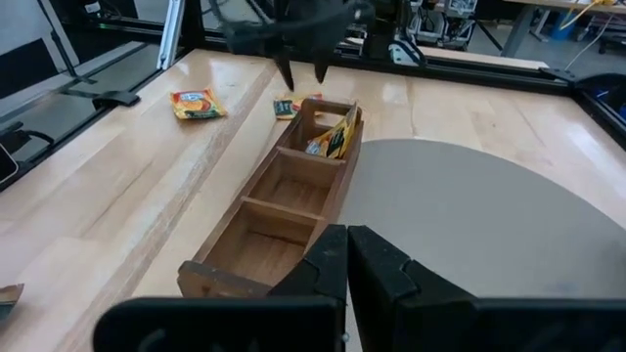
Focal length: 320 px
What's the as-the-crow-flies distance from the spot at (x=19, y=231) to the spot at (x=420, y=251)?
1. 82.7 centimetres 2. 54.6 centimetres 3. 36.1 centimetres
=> 3
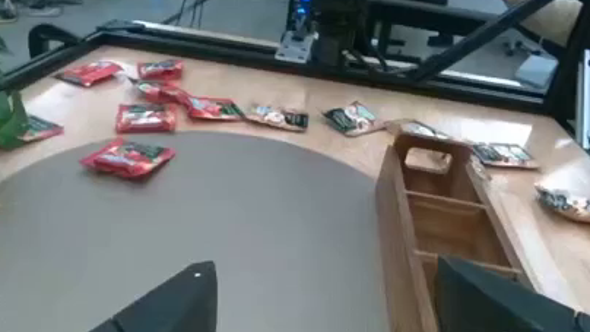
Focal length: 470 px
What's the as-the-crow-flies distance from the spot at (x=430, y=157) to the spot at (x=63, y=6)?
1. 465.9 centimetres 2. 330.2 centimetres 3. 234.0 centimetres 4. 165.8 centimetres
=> 1
